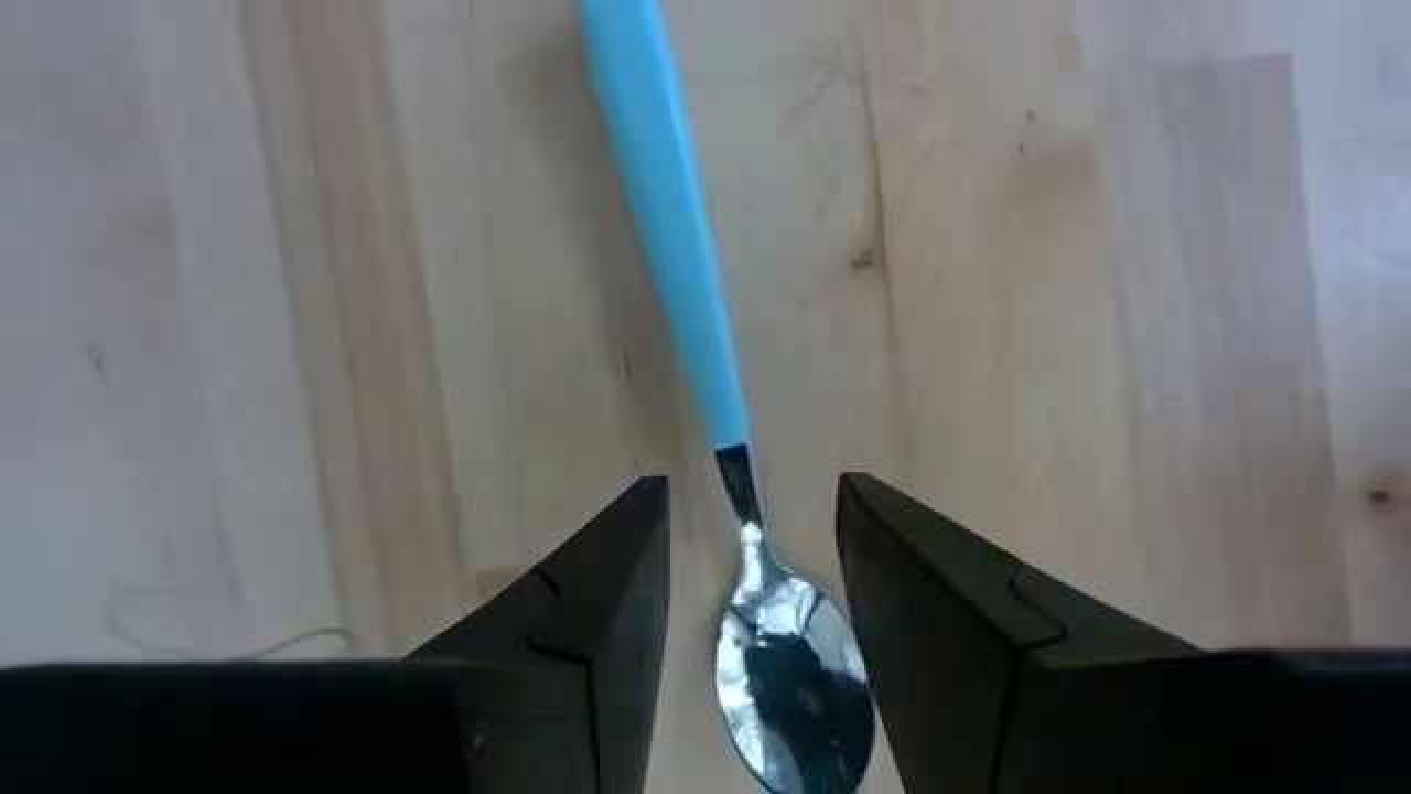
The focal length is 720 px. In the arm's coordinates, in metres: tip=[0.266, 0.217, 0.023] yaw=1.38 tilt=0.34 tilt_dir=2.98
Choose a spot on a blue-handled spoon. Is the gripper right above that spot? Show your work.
Blue-handled spoon: pixel (660, 210)
Going straight down, the gripper lands at: (757, 486)
Gap right in the image ≈ -0.018 m
Gap up in the image ≈ 0.052 m
Image right, in the arm's axes = (cos(yaw), sin(yaw)) = (cos(1.38), sin(1.38)) = (0.190, 0.982)
Image up, in the arm's axes = (-sin(yaw), cos(yaw)) = (-0.982, 0.190)
Move = gap right × image right + gap up × image up = -0.018 × (0.190, 0.982) + 0.052 × (-0.982, 0.190) = (-0.054, -0.008) m
Goal = tip + move = (0.266, 0.217) + (-0.054, -0.008) = (0.212, 0.209) m
Distance to move = √((-0.054)² + (-0.008)²) = 0.055 m
Lined up (within 0.02 m)? 0.055 ≥ 0.02, so no
